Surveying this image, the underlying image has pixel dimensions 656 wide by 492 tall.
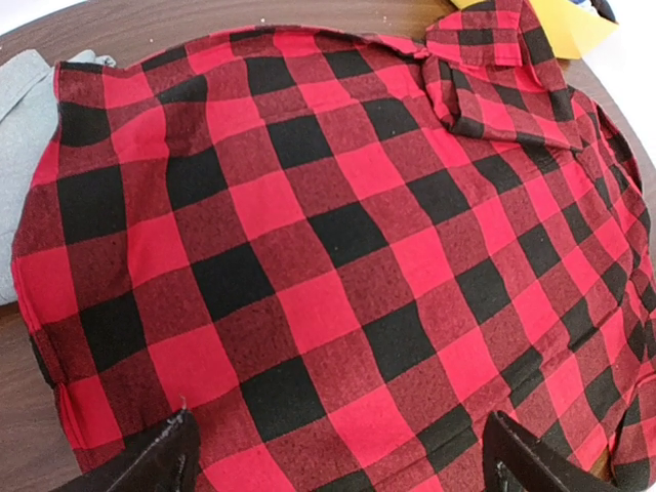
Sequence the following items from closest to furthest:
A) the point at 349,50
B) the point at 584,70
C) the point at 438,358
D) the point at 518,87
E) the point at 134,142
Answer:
the point at 134,142, the point at 438,358, the point at 349,50, the point at 518,87, the point at 584,70

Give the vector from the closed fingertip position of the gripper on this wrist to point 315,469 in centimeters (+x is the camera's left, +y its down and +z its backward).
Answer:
(1.3, 6.9, -7.9)

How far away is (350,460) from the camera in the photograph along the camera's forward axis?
178mm

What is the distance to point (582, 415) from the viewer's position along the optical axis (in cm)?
22.8

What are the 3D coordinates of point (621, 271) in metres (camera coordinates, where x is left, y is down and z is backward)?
(-0.295, 0.015, -0.273)

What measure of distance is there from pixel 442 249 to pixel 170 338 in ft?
0.614

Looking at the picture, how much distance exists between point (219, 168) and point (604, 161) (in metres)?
0.446

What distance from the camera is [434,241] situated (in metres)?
0.239

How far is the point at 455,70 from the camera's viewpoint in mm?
297

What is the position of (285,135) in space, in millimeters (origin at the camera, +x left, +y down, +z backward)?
(37, -88, -239)

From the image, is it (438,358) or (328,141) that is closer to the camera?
(438,358)

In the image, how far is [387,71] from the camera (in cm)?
29.0

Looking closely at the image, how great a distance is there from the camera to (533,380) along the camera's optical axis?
22.7 centimetres

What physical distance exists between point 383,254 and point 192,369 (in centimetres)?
13.8

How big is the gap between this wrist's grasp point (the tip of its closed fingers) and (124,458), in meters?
0.060

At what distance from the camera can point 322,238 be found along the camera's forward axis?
0.719 ft

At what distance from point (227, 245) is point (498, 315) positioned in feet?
0.648

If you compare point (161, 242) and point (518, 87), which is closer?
point (161, 242)

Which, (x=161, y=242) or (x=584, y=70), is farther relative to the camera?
(x=584, y=70)

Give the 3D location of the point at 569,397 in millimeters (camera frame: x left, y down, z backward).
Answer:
(-197, 118, -229)

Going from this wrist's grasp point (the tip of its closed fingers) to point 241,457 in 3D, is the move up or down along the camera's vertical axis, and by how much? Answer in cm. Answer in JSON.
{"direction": "down", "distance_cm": 6.0}

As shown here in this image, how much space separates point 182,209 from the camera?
0.206 metres

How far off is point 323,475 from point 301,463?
1.5 centimetres

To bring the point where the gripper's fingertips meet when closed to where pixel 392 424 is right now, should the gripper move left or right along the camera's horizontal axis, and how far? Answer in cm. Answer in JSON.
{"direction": "right", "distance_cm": 3.3}

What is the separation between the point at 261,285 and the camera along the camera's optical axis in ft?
0.653

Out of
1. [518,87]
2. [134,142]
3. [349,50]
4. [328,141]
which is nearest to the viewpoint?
[134,142]

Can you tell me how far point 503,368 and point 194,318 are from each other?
212mm
